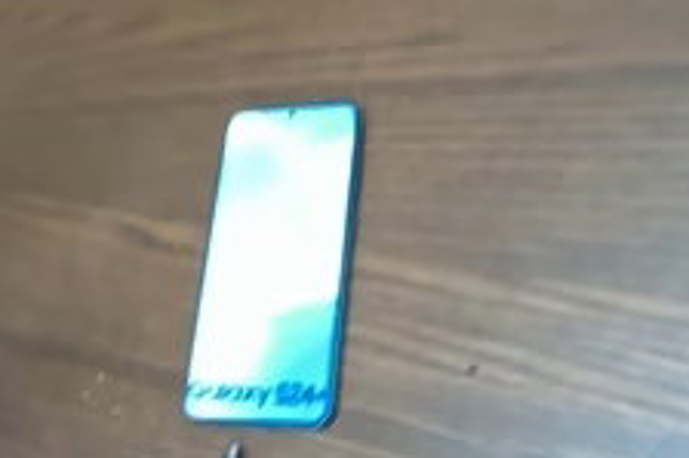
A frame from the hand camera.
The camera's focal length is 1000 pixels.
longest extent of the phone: 16 cm
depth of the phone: 50 cm
